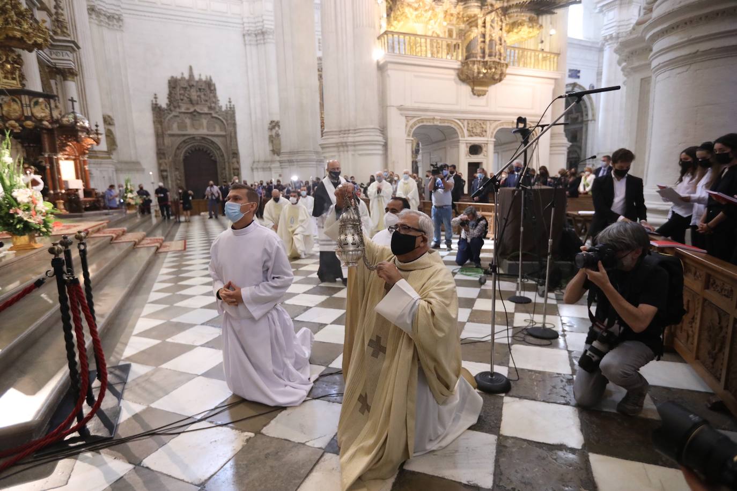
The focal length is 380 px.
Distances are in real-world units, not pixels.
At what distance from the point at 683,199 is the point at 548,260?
4.76ft

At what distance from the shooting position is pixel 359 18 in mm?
13047

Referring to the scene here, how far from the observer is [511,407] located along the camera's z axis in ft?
8.73

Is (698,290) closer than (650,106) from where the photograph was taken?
Yes

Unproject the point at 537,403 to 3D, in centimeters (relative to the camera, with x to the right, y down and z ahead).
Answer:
(119, 112, 270)

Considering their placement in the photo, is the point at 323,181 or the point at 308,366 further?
the point at 323,181

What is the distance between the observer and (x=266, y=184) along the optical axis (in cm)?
1977

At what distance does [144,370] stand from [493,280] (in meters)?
3.11

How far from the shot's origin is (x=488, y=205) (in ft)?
29.7

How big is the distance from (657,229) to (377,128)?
10586 mm

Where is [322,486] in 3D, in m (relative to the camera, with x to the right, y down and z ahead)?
(-0.24, 1.26, 1.99)

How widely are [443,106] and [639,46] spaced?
30.0ft

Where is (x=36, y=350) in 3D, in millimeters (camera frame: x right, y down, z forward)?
(-2833, 900, 3262)

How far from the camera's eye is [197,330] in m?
4.35

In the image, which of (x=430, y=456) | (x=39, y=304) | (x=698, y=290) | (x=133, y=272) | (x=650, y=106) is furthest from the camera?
(x=133, y=272)

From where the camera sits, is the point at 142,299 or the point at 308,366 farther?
the point at 142,299

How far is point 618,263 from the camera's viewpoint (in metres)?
2.34

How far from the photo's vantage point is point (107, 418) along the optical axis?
267 centimetres

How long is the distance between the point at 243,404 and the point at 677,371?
3.44 m

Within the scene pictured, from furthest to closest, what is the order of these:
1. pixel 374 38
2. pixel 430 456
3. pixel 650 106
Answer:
pixel 374 38
pixel 650 106
pixel 430 456

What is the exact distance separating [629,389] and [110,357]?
172 inches

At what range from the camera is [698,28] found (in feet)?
13.7

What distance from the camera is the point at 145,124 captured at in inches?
793
